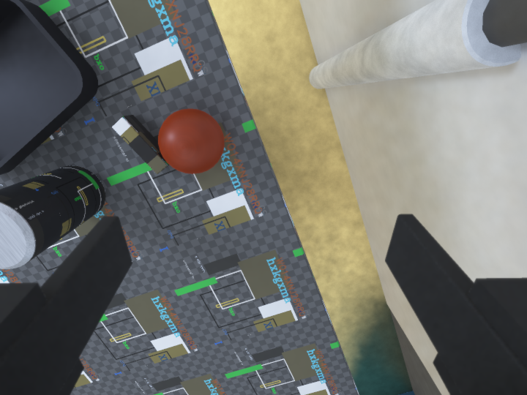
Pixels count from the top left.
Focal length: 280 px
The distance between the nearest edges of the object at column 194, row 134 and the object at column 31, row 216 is 9.8 cm.
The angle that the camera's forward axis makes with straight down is 20 deg.
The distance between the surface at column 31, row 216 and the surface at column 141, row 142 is 11.7 cm.
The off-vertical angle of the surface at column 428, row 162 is 0 deg.
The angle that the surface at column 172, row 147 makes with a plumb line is 69 deg.
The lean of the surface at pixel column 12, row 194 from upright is 0 deg.
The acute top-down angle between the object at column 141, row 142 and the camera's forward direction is 38 deg.
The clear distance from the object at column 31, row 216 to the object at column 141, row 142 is 6.8 cm.
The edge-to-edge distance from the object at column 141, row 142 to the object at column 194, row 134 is 0.7 cm.
